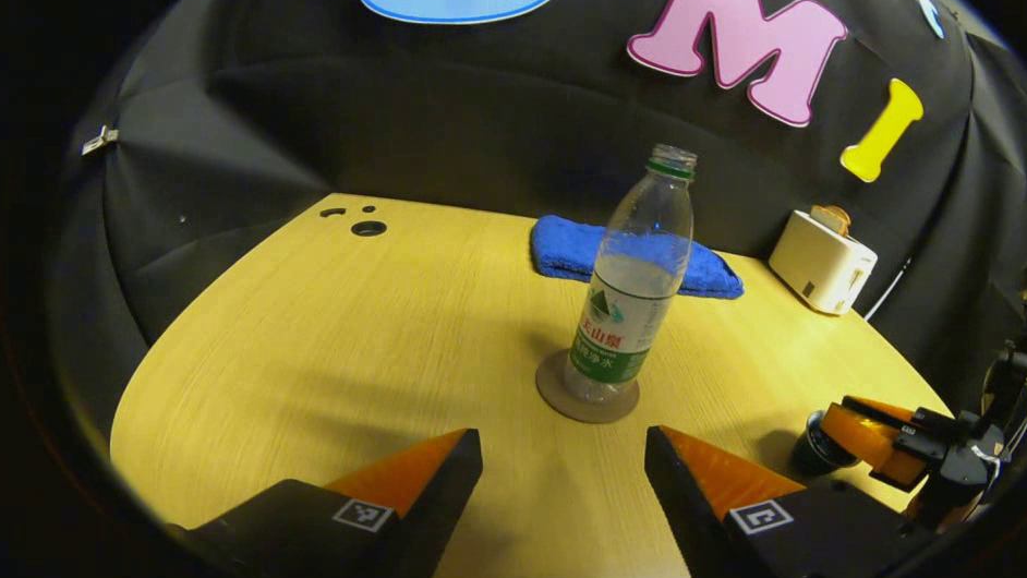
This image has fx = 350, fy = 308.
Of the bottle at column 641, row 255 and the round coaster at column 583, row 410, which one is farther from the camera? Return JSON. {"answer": "round coaster"}
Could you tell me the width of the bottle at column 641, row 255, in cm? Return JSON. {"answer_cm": 5.3}
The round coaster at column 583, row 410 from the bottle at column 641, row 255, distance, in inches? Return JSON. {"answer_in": 5.8}
